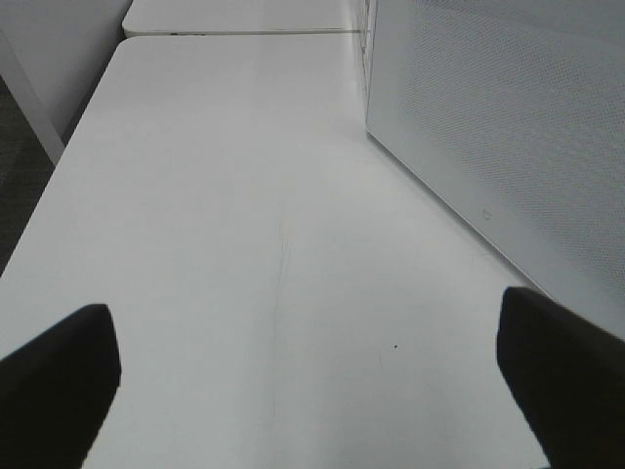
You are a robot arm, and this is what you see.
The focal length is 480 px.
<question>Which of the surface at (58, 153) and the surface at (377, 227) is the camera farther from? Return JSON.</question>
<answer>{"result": "surface at (58, 153)"}</answer>
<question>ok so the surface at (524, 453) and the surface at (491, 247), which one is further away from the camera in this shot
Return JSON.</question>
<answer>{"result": "surface at (491, 247)"}</answer>
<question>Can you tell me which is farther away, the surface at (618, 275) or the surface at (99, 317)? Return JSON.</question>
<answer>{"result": "surface at (618, 275)"}</answer>
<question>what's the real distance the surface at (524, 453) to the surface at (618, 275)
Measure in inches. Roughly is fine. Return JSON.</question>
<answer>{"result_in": 5}</answer>
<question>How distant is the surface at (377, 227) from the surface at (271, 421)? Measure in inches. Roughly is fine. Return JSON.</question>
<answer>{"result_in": 8}</answer>
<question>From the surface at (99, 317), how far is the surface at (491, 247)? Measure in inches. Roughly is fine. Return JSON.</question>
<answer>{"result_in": 16}</answer>
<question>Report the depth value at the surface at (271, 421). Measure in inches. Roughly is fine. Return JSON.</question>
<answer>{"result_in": 14}</answer>
